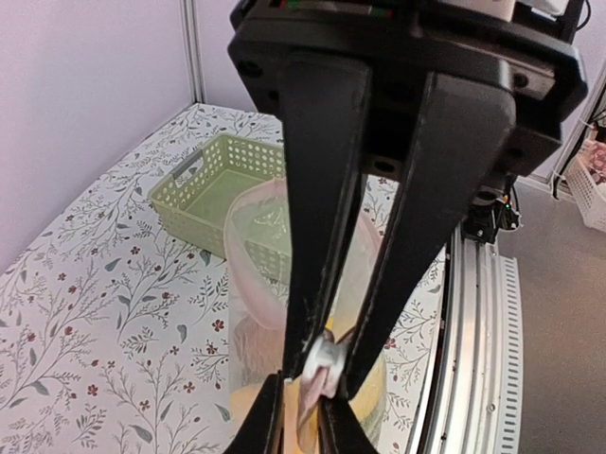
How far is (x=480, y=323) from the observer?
1.350ft

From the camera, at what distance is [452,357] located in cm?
37.7

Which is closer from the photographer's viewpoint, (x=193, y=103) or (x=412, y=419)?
(x=412, y=419)

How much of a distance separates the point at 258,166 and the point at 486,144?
557mm

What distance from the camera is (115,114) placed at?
24.48 inches

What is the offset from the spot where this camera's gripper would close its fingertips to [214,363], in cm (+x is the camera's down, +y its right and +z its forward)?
(12.3, -10.6, 27.2)

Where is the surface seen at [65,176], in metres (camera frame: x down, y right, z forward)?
(-0.095, -0.479, 0.538)

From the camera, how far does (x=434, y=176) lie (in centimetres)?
6.0

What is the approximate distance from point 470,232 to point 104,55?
807mm

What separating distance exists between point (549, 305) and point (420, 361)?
277 millimetres

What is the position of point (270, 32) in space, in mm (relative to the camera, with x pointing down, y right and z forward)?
(-46, -7, 69)

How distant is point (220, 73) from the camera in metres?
0.816

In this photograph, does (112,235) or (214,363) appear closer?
(214,363)

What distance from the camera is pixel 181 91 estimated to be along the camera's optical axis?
818 millimetres

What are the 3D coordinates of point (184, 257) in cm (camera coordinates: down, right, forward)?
(5.4, -17.9, 47.8)

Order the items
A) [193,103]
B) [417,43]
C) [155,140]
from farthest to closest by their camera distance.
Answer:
[193,103] > [155,140] > [417,43]

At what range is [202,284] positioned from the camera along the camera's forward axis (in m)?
0.447

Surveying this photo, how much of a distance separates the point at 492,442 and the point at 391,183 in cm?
49.0

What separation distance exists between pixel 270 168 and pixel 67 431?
0.534 metres

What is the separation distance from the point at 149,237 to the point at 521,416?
0.627 meters

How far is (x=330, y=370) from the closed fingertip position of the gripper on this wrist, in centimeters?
2.8

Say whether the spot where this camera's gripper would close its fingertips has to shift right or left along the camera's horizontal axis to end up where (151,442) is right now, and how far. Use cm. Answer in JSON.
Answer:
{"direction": "left", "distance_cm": 17.1}

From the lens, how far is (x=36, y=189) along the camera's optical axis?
47.5 cm

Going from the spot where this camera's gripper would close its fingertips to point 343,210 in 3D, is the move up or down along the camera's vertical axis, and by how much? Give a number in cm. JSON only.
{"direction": "up", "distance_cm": 5.4}

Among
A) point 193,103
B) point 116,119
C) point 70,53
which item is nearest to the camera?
point 70,53

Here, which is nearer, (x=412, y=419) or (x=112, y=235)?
(x=412, y=419)

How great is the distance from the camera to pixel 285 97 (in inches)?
2.63
